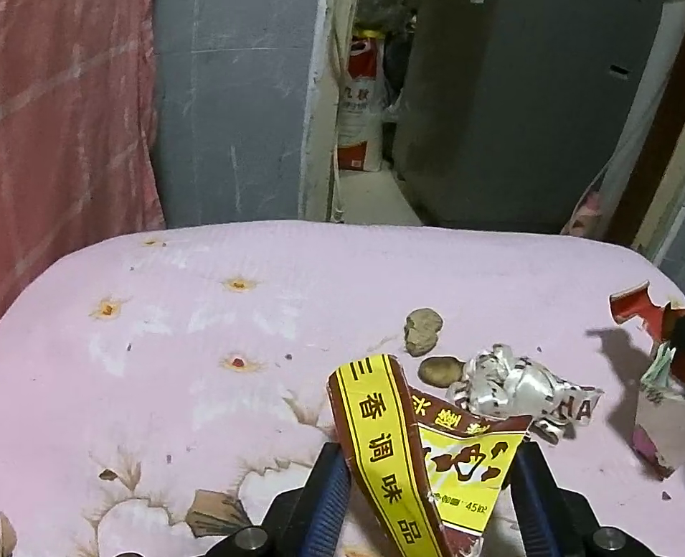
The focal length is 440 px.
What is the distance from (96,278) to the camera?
0.212 m

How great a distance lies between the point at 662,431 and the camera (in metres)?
0.136

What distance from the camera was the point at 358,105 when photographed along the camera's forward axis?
4.739ft

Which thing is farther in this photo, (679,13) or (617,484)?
(679,13)

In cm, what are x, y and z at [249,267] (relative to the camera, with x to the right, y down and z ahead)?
(-5.0, -0.7, 23.1)

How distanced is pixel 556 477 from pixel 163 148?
0.609 m

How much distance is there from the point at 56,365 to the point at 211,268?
0.094 meters

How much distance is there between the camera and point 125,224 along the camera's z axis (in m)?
0.426

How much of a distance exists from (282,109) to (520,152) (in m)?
0.707

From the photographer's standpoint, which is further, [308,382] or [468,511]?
[308,382]

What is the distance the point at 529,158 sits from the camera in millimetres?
1049

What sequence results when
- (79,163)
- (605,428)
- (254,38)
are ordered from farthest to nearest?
(254,38) → (79,163) → (605,428)

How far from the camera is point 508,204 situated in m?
1.137

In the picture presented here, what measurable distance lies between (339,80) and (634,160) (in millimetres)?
699

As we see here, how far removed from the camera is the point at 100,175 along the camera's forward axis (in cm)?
35.4

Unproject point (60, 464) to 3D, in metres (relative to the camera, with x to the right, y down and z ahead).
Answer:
(-0.110, 0.062, 0.130)

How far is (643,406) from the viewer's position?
0.481 feet

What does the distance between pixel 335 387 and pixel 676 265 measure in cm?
103.0

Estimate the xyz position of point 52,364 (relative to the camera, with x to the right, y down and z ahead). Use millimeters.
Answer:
(-135, 32, 167)

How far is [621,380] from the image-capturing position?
0.182 meters

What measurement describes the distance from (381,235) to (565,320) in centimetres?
12.2

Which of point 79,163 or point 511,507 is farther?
point 79,163

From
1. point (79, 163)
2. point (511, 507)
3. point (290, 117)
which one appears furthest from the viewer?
point (290, 117)
